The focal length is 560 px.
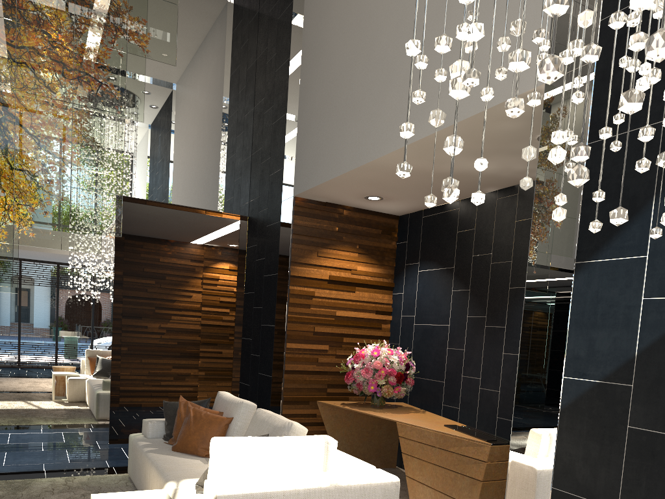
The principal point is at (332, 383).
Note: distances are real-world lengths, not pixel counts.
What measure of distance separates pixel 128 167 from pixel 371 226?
2.77m

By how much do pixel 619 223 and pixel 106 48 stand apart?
5.56 meters

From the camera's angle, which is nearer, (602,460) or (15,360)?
(602,460)

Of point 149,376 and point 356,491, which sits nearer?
point 356,491

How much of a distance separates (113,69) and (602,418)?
5215 millimetres

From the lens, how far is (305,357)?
596cm

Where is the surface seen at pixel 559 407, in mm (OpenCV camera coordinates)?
(1129, 117, 2786)

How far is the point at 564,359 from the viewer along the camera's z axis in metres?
2.76

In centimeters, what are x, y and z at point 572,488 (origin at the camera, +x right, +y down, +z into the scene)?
(116, 51, 271)

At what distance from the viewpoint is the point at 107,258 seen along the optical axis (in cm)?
621

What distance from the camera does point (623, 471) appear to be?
2481mm

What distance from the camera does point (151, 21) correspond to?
209 inches

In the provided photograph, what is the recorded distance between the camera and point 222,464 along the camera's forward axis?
2822mm

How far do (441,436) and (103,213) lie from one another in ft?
12.3

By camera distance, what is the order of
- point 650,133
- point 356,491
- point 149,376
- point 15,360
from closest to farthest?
point 650,133
point 356,491
point 15,360
point 149,376

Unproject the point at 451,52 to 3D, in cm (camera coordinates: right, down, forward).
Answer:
(75, -211, 356)

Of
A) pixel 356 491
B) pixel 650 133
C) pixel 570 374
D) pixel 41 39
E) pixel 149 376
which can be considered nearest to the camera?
pixel 650 133

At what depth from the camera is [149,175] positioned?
6315 millimetres

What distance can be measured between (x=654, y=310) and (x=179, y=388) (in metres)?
8.31

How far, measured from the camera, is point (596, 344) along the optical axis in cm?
261

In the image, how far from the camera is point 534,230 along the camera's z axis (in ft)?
9.65

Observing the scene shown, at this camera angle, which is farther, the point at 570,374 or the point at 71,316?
the point at 71,316

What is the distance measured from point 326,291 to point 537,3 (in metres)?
3.41
